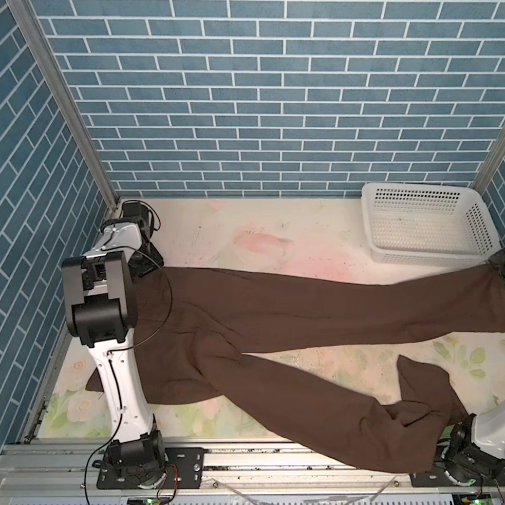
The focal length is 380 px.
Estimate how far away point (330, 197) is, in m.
1.27
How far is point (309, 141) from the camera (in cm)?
109.4
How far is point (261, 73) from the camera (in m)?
0.94
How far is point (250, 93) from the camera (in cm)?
98.9
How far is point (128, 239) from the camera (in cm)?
72.0
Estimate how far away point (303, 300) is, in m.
0.98
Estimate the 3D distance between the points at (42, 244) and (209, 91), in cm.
55.8
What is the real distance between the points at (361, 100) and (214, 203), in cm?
54.7
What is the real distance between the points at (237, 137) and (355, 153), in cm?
35.4
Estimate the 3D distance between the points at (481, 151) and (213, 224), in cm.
84.0
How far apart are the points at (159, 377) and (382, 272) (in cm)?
63.2
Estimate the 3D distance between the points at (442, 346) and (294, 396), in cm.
38.7
